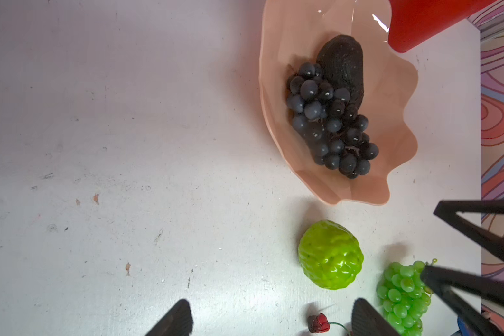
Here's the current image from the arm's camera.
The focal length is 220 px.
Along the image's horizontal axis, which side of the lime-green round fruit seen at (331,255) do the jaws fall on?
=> left
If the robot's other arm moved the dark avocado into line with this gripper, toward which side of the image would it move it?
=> left
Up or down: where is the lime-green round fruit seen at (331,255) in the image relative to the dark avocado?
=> down
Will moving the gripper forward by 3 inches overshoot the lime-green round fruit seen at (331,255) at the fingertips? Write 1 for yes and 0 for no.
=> 0
